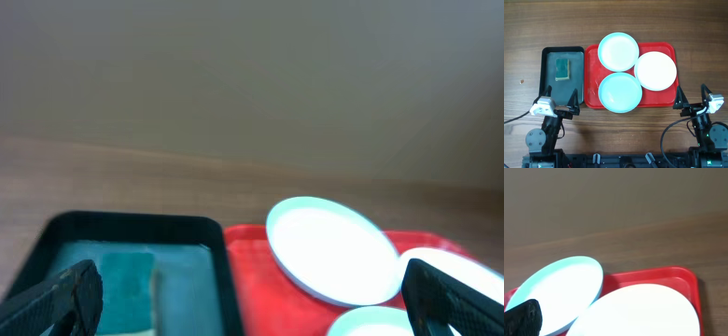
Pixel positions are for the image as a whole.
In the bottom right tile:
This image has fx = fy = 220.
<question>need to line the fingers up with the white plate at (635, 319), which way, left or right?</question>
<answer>Left.</answer>
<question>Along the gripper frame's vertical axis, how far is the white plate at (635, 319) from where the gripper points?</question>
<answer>Down by 18.9 cm.</answer>
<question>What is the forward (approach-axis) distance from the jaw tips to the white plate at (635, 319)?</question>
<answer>Approx. 17.3 cm.</answer>
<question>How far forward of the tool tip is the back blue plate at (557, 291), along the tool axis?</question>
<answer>Approx. 27.4 cm.</answer>
